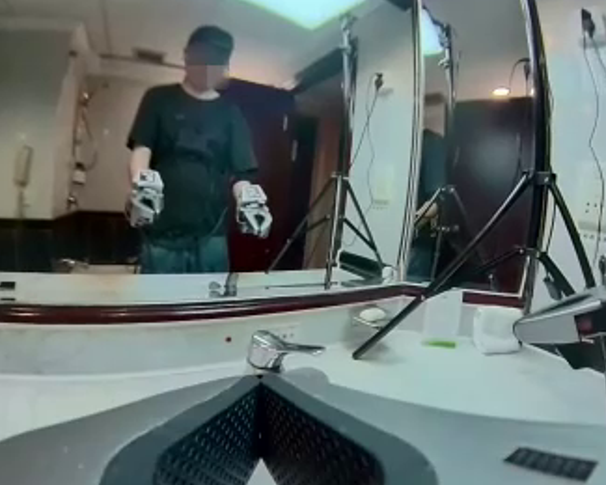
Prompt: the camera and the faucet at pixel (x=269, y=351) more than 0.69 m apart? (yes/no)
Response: No

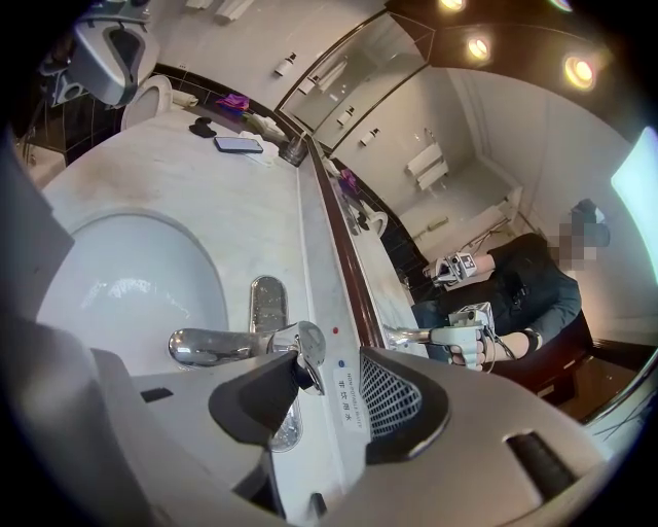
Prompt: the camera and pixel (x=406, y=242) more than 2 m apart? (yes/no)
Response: No

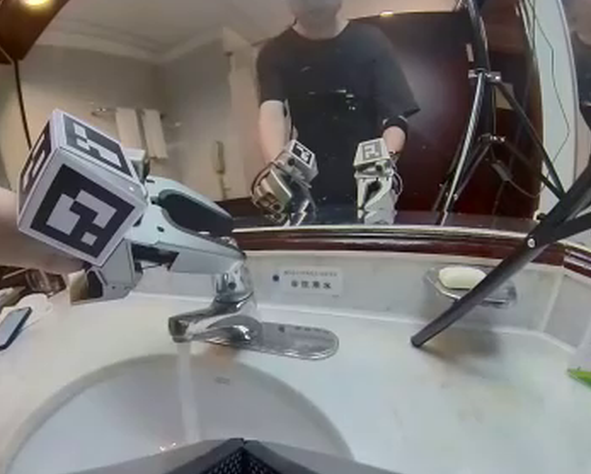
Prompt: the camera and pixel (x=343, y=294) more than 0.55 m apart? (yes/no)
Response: No

